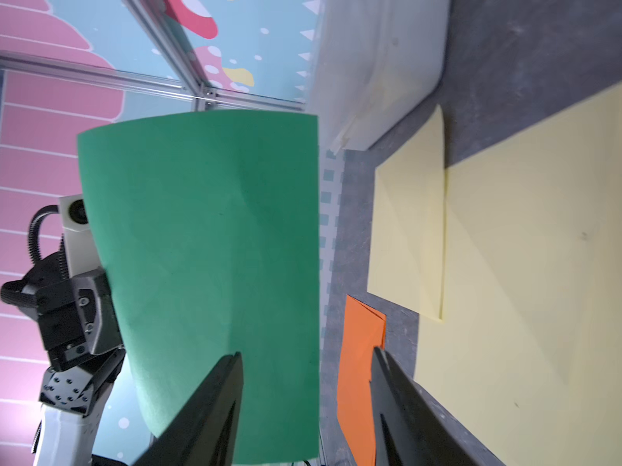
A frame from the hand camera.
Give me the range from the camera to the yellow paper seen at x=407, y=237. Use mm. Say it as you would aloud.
three hundred five millimetres
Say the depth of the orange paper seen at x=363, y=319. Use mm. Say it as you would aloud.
four hundred fifteen millimetres
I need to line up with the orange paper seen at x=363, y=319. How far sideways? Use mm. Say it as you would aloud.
ninety-six millimetres right
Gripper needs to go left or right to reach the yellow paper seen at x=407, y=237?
right
